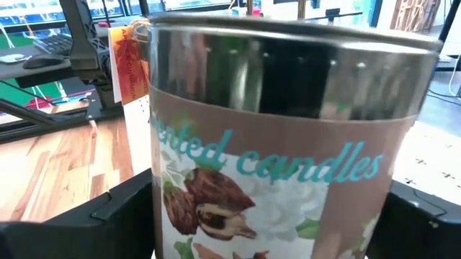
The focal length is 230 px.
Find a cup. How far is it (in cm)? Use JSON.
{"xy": [287, 98], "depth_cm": 4.7}
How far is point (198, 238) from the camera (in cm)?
6.1
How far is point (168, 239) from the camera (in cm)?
6.8
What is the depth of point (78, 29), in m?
0.480
